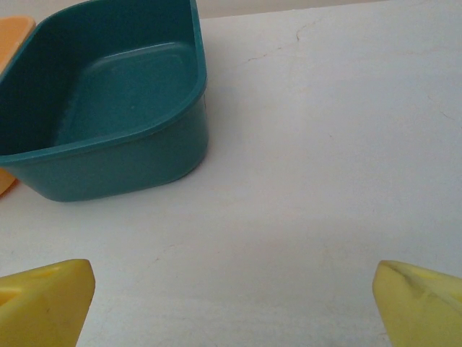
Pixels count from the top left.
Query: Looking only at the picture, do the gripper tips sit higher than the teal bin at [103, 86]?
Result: no
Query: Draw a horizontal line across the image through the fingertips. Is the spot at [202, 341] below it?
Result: yes
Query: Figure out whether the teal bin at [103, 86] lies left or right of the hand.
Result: left
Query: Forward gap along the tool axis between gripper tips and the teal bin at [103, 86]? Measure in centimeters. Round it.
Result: 25 centimeters
